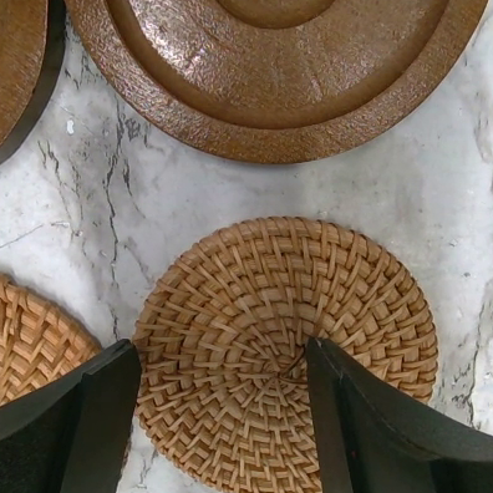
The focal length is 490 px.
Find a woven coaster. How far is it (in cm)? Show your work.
Position in the image: (286, 351)
Edges: (163, 453), (388, 252)
Apparent span = sqrt((388 - 163)**2 + (453 - 252)**2) = 302 px
Actual span ~ 9.7 cm
Distance from the camera = focal length * actual span / apparent span = 490 * 9.7 / 302 = 15.7 cm
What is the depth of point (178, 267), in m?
0.144
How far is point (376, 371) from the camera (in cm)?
15.3
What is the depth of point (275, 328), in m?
0.149
